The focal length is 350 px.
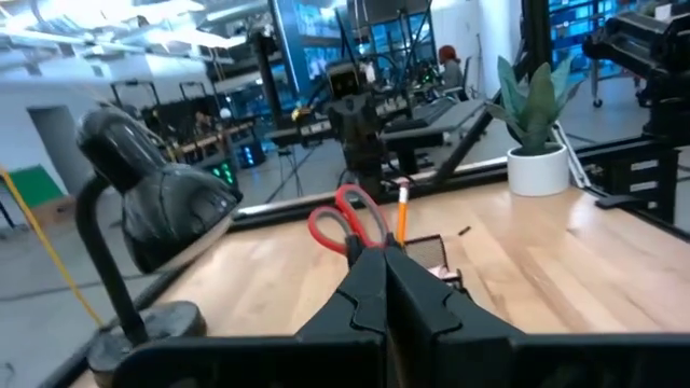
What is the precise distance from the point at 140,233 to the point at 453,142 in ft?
3.097

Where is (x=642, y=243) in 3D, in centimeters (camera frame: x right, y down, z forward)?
(34.9, 5.3, 41.0)

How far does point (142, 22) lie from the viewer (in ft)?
15.687

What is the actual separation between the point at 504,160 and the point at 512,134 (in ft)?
0.627

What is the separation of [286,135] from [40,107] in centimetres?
545.8

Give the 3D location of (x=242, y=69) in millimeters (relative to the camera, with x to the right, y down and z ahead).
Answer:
(-1541, -1874, 5066)

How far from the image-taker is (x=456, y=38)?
4.323 metres

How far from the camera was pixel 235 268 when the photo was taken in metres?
0.607

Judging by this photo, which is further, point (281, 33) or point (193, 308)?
point (281, 33)

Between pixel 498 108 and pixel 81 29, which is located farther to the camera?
pixel 81 29

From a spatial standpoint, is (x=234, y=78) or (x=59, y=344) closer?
(x=59, y=344)

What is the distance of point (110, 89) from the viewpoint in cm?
501.2

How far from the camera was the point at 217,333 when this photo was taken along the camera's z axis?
0.438 meters

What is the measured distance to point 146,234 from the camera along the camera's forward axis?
33.3cm

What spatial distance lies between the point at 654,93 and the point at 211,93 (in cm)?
526.2

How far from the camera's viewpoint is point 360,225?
326mm

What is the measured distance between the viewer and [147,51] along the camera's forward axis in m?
4.905
